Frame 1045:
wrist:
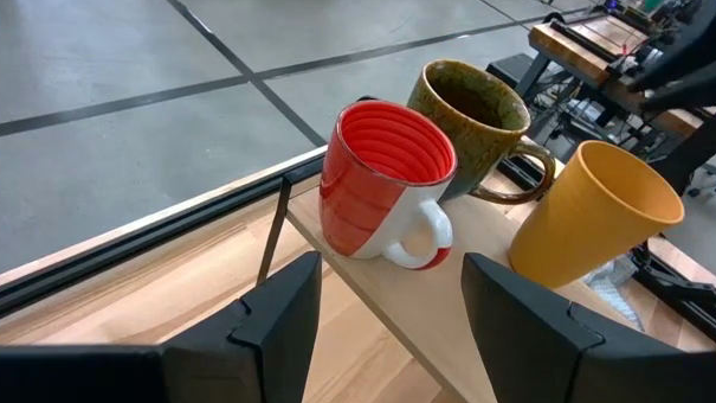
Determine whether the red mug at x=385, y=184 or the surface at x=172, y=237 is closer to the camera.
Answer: The red mug at x=385, y=184 sits closer.
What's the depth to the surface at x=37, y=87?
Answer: It's 66 inches away.
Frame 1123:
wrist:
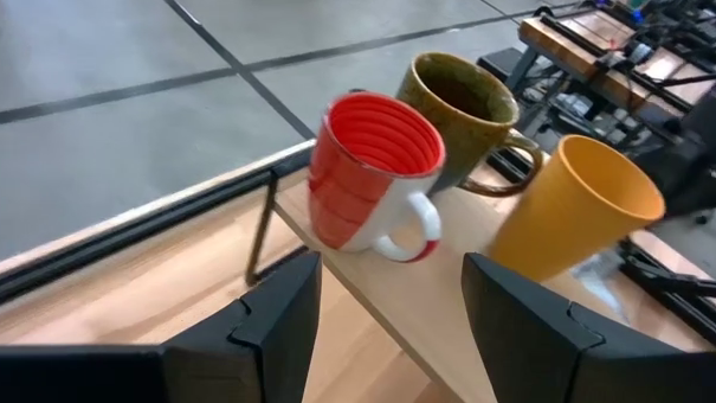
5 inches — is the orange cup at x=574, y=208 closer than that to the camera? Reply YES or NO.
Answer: NO
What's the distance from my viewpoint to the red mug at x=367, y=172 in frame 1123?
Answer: I'd estimate 9 inches.
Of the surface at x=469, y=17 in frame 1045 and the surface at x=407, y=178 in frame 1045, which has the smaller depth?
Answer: That would be the surface at x=407, y=178 in frame 1045.
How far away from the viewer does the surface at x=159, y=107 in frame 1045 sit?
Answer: Close to 71 inches.
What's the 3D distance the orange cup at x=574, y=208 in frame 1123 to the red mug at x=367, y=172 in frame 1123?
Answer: I'd say 6 inches.
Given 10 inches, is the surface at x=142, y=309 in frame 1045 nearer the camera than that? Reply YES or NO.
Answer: NO
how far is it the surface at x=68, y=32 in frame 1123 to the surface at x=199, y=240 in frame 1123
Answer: It's about 84 inches.
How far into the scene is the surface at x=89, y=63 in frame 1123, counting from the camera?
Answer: Depth: 72 inches.
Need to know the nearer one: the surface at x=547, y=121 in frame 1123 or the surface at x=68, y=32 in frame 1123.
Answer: The surface at x=68, y=32 in frame 1123.
